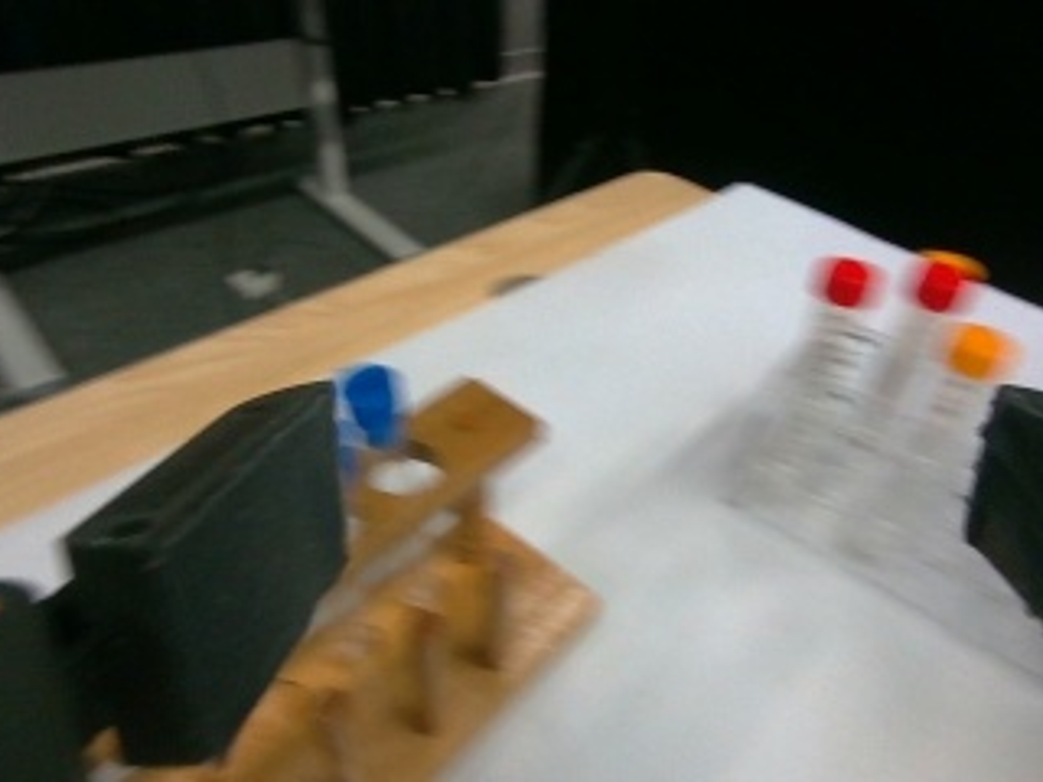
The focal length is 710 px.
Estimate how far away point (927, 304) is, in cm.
25.8
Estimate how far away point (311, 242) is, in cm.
163.9
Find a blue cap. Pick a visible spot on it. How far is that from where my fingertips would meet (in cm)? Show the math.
Where the fingertips would meet: at (650, 439), depth ≈ 11.4 cm
Blue cap: at (373, 392), depth ≈ 18.7 cm
Ahead = object depth - fingertip depth = 18.7 - 11.4 = 7.3 cm
Right of the fingertips ≈ -6.7 cm
Down from the fingertips ≈ -0.7 cm
Distance = sqrt(ahead^2 + right^2 + down^2) = sqrt(7.3^2 + (-6.7)^2 + (-0.7)^2) = 9.9 cm
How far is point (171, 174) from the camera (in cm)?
180.8
